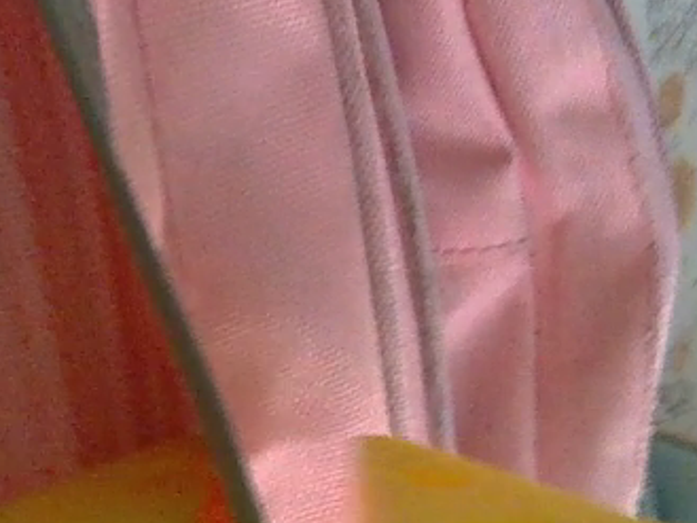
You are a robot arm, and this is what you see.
Not the pixel distance, the real one: how far is the surface at (666,502) from the surface at (435,115)?
A) 19.4 inches
B) 9.1 inches
B
Camera-to-surface at (435,115) range?
A) 9.0 inches
B) 27.0 inches
C) 15.6 inches
D) 5.2 inches
D
Please report the distance between the lens and the surface at (568,200).
A) 5.7 inches
B) 1.7 inches
C) 3.1 inches
A
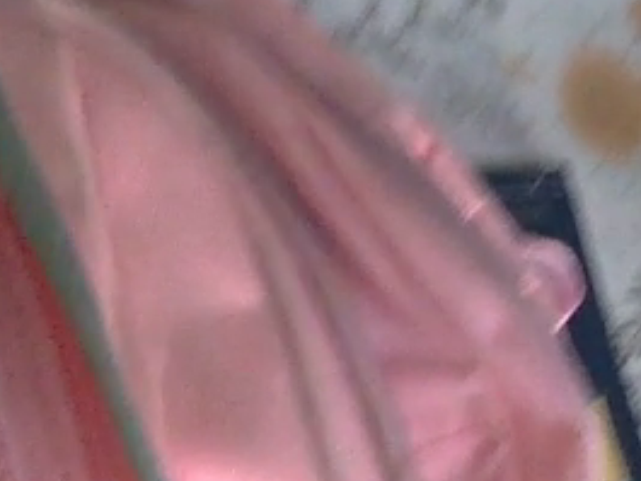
Not the pixel distance, the real one: how far is the surface at (429,349) from the surface at (371,313)?
0.6 inches
Camera-to-surface at (371,313) range?
A) 35.0 inches
B) 17.5 inches
C) 4.4 inches
D) 8.8 inches
D
Please report the distance between the lens and the surface at (618,291).
A) 8.6 inches
B) 13.5 inches
B
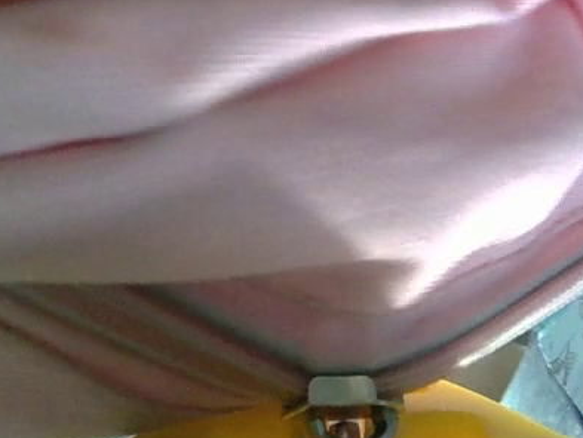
Not the pixel distance, the real one: how far is the surface at (358,437) from the surface at (493,429)?
0.6 inches
Camera-to-surface at (303,413) range?
A) 0.8 inches
B) 3.0 inches
C) 5.9 inches
D) 1.5 inches
B
Please report the distance between the lens and the surface at (493,429).
A) 2.7 inches
B) 12.5 inches
C) 5.8 inches
A
